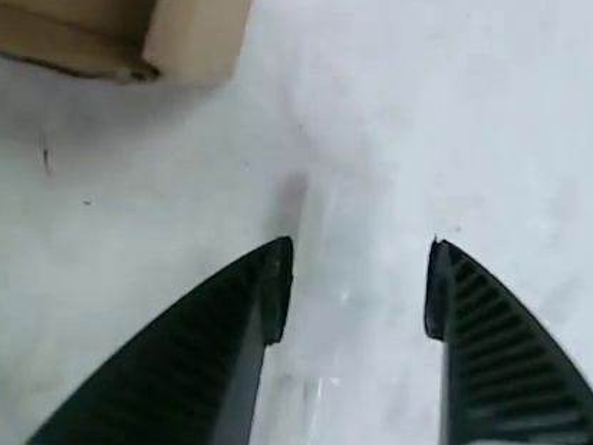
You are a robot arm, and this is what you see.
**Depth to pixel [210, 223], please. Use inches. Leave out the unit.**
5.9

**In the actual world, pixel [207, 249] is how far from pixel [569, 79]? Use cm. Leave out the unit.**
9.0

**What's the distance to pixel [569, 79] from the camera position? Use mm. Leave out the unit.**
138

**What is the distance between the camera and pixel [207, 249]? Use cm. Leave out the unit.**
15.1

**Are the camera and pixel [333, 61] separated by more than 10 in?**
No

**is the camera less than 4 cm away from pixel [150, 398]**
No

